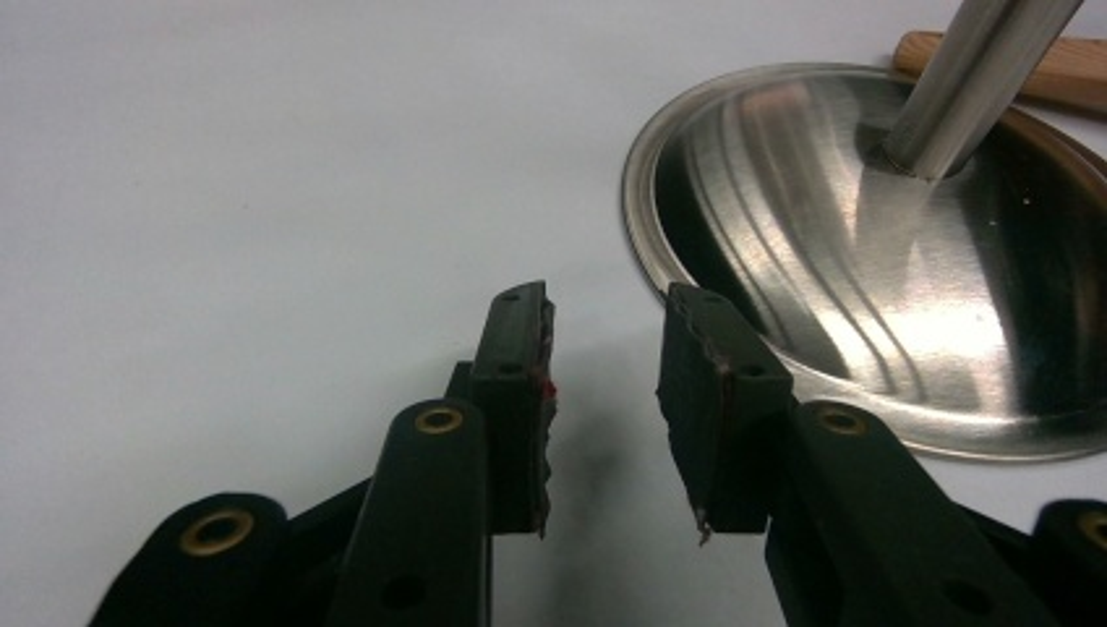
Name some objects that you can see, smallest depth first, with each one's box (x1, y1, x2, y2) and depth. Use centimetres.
metal pot lid: [624, 65, 1107, 460]; 13.3 cm
brown wooden utensil: [893, 31, 1107, 118]; 17.5 cm

